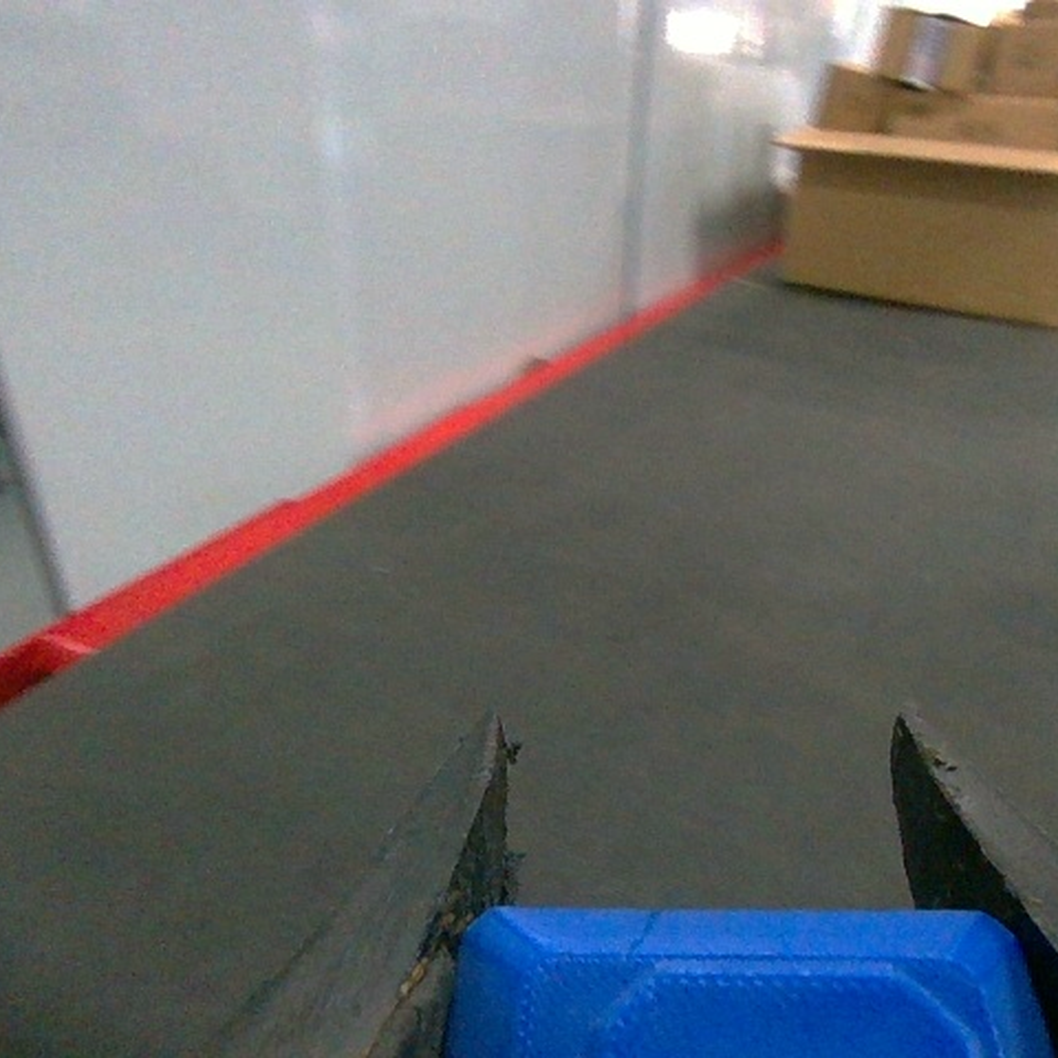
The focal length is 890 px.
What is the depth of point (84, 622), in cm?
58.0
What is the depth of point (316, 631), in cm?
58.6
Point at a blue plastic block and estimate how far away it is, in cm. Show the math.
Location: (552, 981)
Edges: (457, 983), (1028, 983)
Size in the image = 1028 - 457 = 571 px
Real size ≈ 4.3 cm
Distance = focal length * real size / size in the image = 890 * 4.3 / 571 = 6.7 cm
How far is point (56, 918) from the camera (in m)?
0.395
